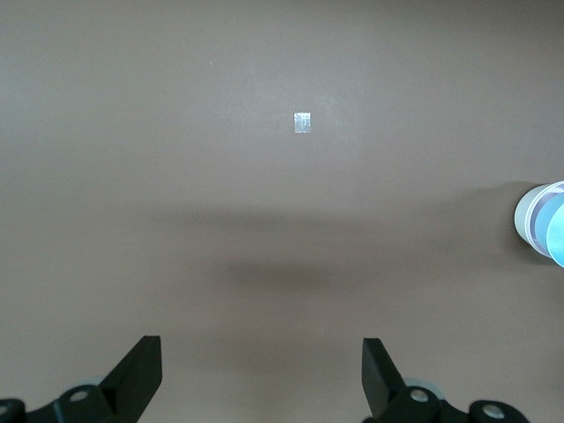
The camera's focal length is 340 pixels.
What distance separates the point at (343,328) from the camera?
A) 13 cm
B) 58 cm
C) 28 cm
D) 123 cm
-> B
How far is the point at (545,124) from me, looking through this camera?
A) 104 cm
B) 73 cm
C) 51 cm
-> C
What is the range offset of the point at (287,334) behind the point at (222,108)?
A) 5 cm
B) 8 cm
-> B
